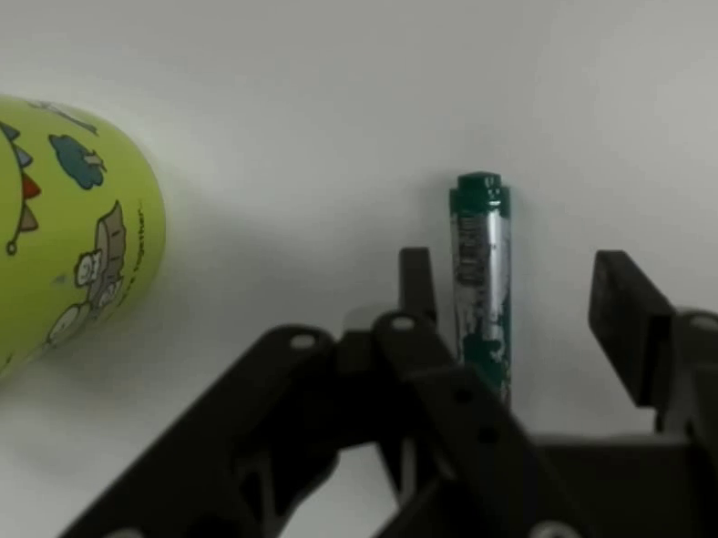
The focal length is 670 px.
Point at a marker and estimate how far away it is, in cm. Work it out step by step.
Position in the image: (481, 273)
Edge pixels: (453, 288), (510, 287)
Span in pixels = √((510 - 453)² + (288 - 287)²) = 57 px
True span ≈ 1.8 cm
Distance = focal length × true span / span in pixels = 670 × 1.8 / 57 = 21.2 cm
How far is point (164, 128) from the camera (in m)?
0.23
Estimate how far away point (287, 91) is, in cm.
22.8
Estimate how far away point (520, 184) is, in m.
0.23
